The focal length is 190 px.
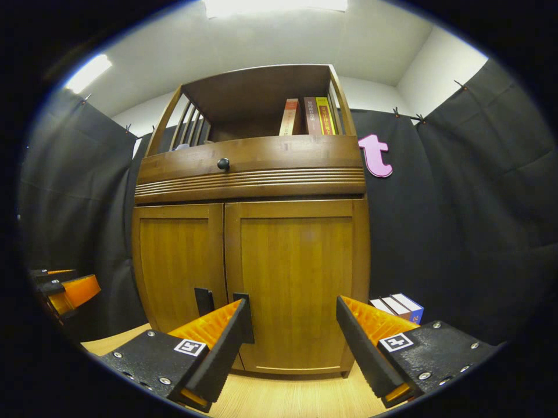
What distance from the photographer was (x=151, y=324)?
0.352 metres

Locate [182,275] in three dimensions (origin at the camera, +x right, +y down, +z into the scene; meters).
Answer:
(-0.222, 0.171, 0.361)

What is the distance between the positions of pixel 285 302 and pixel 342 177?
0.303 meters

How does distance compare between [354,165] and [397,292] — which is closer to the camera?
[354,165]

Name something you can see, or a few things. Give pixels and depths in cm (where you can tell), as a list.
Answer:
- pale wooden counter (271, 398)
- bright light (275, 6)
- ceiling (271, 41)
- black cloth wall (463, 204)
- cabinet (251, 232): 35.1 cm

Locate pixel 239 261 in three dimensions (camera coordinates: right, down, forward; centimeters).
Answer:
(-7.7, 11.6, 34.3)

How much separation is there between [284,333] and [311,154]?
439mm

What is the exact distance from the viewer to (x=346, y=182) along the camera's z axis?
0.348 m

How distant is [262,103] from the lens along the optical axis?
0.715 meters

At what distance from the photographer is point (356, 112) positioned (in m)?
0.964

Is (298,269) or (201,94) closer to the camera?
(298,269)

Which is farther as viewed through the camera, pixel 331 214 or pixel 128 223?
pixel 128 223

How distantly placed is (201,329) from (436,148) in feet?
4.327

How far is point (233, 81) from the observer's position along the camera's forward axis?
0.557 meters

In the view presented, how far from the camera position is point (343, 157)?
36.6 centimetres

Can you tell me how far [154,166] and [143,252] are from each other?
26.2 cm

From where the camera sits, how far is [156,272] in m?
0.365

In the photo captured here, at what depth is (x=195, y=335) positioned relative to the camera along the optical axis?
7.8 cm
